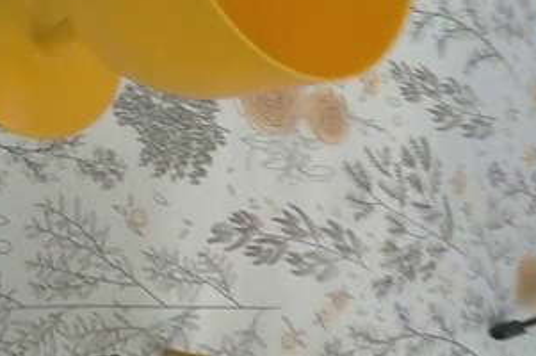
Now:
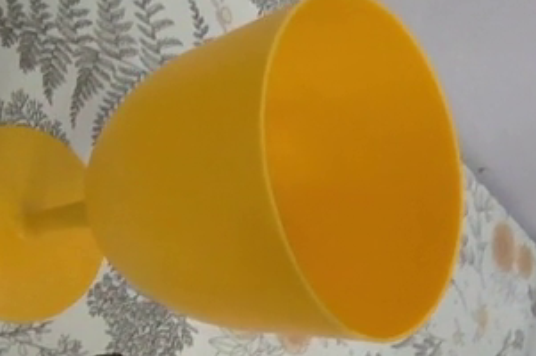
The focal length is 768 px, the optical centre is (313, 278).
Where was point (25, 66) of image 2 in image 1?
out of view
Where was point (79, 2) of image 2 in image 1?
out of view
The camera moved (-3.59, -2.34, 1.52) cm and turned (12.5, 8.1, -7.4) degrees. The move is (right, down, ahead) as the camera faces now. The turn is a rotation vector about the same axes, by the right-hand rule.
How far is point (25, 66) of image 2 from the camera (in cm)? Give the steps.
Match in image 1: out of view, so can't triangulate
Depth by eye ≈ 29.6 cm
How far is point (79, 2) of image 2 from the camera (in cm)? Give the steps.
Match in image 1: out of view, so can't triangulate
Depth by eye ≈ 31.5 cm
